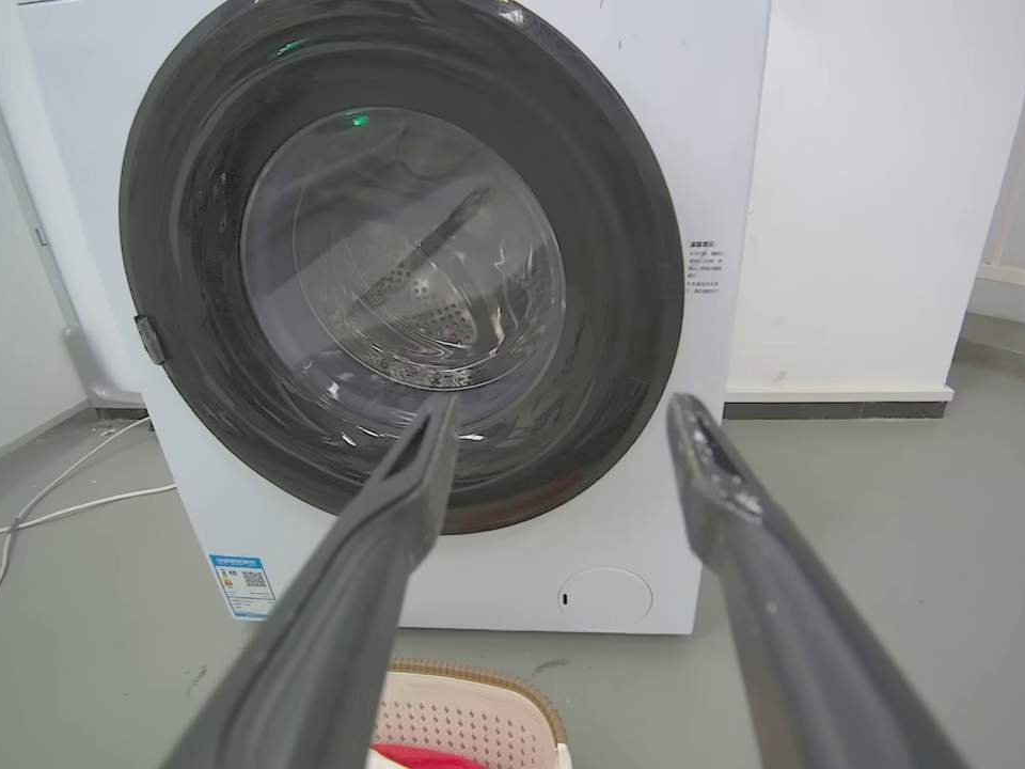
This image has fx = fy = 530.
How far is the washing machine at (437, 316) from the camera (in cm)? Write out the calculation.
True size ≈ 59.0 cm
Edges: (115, 316), (731, 316)
Apparent size = 731 - 115 = 616 px
Depth = focal length × true size / apparent size = 530 × 59.0 / 616 = 50.8 cm
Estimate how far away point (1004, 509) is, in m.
0.886
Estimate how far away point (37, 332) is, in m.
1.131
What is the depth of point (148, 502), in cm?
101.1
